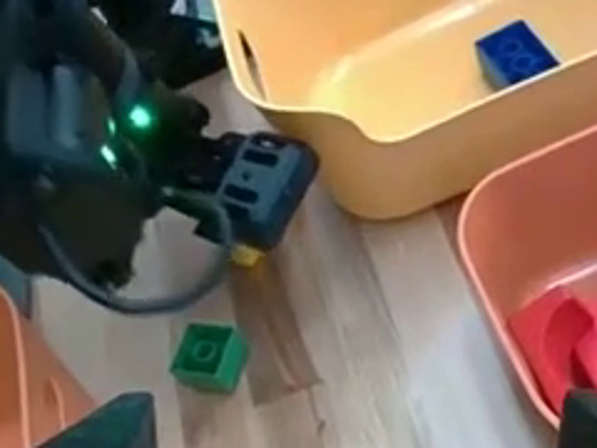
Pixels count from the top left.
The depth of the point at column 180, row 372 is 44 cm.
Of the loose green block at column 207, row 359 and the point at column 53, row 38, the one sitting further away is the loose green block at column 207, row 359.
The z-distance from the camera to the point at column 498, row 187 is 37 cm.
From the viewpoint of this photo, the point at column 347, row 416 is 41 cm away.
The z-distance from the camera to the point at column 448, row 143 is 42 cm.
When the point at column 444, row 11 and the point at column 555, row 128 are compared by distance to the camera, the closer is the point at column 555, row 128.
